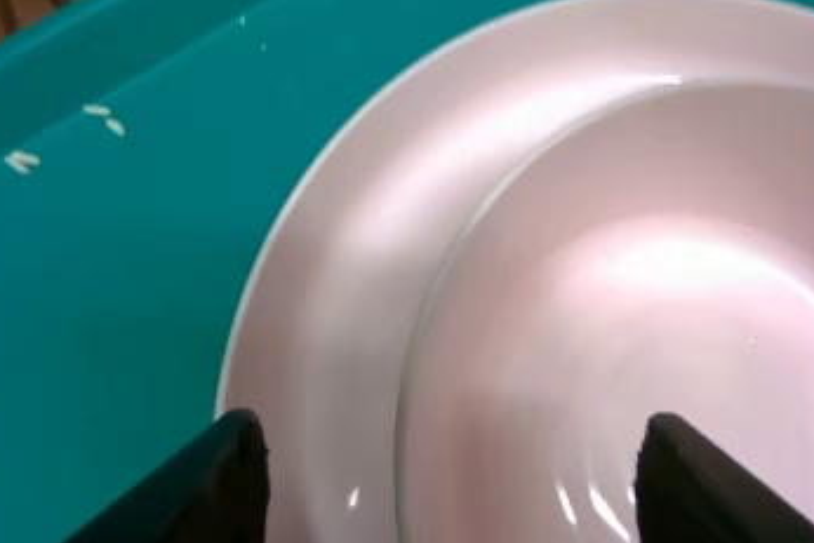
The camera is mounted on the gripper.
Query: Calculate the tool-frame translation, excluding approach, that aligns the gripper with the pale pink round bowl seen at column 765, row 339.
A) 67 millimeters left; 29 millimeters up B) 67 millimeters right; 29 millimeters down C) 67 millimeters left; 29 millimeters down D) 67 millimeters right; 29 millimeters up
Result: B) 67 millimeters right; 29 millimeters down
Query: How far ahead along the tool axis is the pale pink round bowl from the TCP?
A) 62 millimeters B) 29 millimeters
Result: A) 62 millimeters
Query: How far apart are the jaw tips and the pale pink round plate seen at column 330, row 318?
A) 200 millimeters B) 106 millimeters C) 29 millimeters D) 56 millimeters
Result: D) 56 millimeters
